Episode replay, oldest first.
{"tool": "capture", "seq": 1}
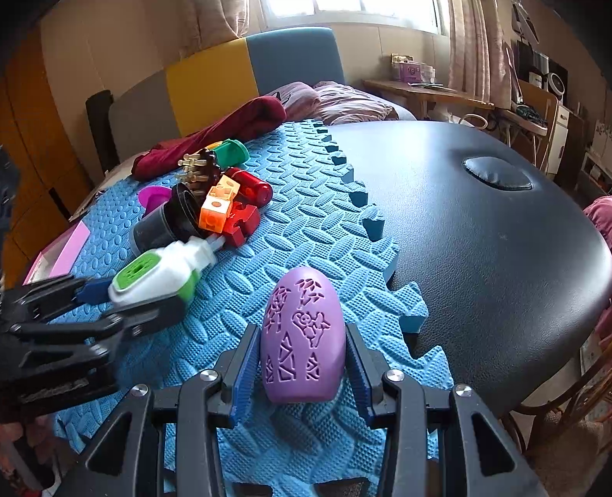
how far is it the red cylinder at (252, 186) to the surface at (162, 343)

approx. 15.6 centimetres

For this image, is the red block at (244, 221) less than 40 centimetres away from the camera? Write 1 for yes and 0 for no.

1

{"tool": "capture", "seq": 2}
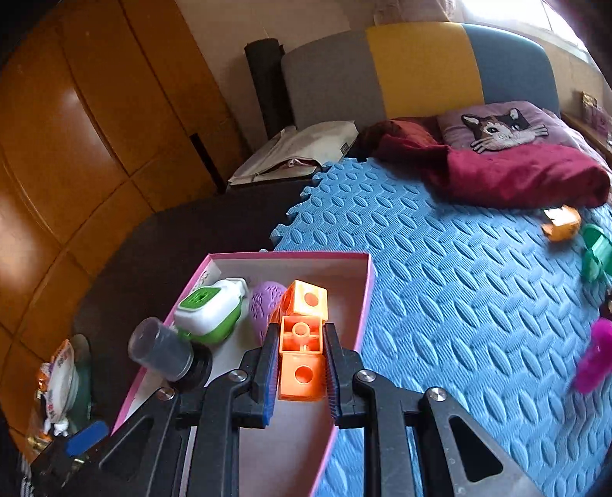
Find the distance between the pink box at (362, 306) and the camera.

approx. 15.2 centimetres

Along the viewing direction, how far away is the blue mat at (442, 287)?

approx. 17.6 centimetres

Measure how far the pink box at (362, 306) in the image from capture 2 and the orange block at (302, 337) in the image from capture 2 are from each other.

approx. 6.5 centimetres

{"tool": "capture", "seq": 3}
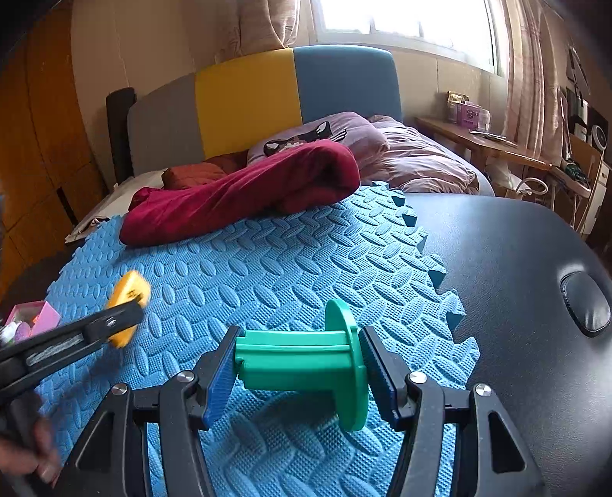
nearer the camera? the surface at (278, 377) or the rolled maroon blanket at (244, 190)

the surface at (278, 377)

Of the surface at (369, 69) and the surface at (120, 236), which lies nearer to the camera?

the surface at (120, 236)

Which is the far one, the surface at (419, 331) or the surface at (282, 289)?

the surface at (282, 289)

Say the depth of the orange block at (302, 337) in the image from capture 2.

approx. 10.0 centimetres

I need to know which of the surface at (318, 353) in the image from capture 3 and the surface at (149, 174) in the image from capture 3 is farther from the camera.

the surface at (149, 174) in the image from capture 3

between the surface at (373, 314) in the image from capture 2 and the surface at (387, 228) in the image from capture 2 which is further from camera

the surface at (387, 228) in the image from capture 2

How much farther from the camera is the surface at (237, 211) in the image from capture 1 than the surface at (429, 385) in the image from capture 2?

7.2 centimetres

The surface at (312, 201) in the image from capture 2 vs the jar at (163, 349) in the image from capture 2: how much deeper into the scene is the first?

approx. 18.2 centimetres

